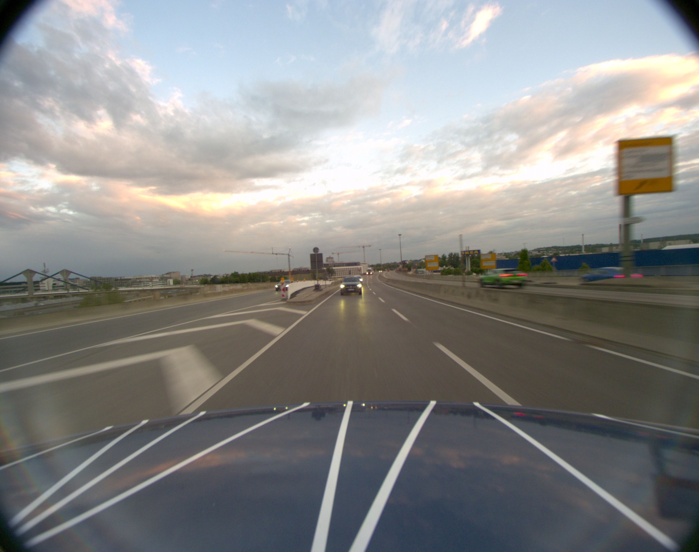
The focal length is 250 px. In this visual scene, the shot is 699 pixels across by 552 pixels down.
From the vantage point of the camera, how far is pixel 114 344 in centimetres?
700

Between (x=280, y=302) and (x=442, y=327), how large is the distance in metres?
12.1

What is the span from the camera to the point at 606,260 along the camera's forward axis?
55.0 metres

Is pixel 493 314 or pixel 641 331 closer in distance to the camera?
pixel 641 331

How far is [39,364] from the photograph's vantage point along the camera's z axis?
544cm

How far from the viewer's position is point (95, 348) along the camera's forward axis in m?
6.66

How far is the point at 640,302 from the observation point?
1107 centimetres

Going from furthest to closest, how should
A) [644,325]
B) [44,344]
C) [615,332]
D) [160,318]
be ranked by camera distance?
[160,318] > [44,344] > [615,332] > [644,325]

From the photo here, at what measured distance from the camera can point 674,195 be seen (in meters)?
13.2

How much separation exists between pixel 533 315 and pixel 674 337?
136 inches

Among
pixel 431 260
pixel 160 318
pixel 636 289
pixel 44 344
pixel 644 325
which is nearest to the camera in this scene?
pixel 644 325

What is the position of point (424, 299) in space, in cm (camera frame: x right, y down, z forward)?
(526, 149, 1744)

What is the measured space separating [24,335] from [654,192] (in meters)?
28.9

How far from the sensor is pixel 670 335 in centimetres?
452

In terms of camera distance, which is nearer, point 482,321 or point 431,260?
point 482,321

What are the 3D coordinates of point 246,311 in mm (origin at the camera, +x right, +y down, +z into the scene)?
(-5634, 1747, 13258)

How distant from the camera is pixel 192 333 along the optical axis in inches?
316

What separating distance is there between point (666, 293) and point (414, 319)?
12703 mm

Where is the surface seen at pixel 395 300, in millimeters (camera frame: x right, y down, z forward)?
(3216, 1583, 17684)

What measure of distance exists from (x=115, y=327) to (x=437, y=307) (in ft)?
47.3

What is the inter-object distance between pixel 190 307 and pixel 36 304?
6.21 metres

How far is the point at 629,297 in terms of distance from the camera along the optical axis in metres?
13.0

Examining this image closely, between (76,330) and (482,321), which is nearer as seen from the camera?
(482,321)
